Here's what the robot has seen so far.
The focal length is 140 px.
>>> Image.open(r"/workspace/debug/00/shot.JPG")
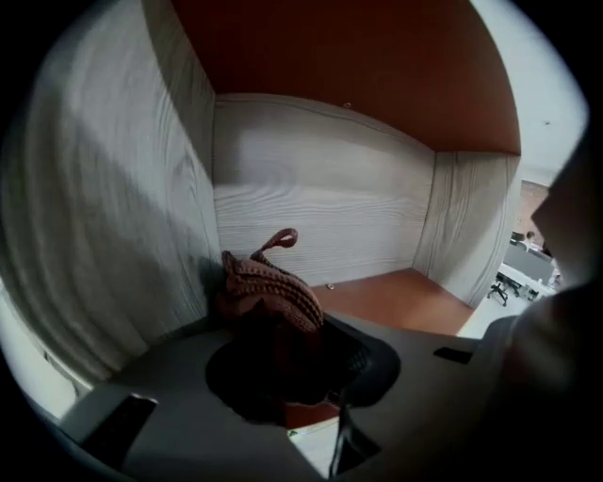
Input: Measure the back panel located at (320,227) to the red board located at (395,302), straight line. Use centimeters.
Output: 13.4
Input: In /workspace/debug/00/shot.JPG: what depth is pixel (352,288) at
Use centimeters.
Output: 17.8
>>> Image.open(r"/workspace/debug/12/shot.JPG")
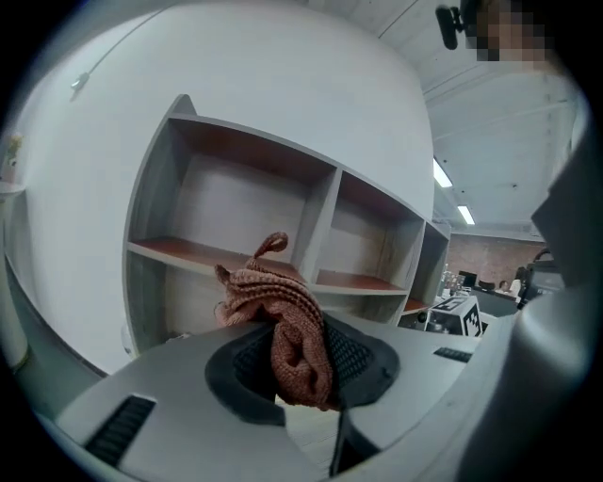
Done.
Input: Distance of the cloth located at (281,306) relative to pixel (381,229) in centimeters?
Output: 46.1
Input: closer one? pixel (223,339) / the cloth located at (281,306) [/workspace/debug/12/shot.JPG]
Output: pixel (223,339)
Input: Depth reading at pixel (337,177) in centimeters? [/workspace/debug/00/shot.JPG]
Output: 14.1
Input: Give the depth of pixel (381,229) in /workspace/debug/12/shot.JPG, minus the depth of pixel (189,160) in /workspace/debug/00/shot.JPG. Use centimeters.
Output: 38.0
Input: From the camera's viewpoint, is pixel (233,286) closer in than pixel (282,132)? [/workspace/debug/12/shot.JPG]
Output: yes
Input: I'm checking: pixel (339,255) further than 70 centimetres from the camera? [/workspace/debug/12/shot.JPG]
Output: no
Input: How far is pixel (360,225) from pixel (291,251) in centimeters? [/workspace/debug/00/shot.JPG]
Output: 9.1
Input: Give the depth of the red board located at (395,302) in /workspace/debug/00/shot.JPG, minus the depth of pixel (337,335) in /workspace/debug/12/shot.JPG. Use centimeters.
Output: 6.8
